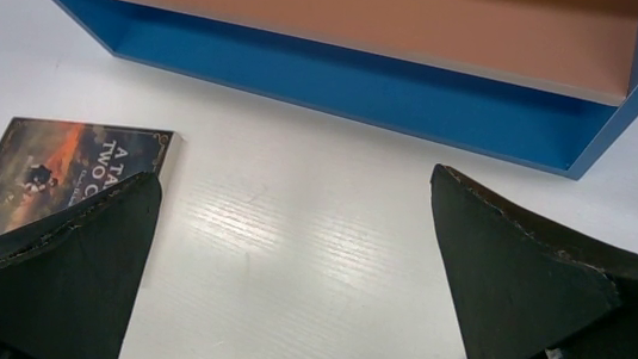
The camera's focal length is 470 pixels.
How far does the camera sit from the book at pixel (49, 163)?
about 0.485 meters

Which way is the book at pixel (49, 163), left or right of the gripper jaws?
left

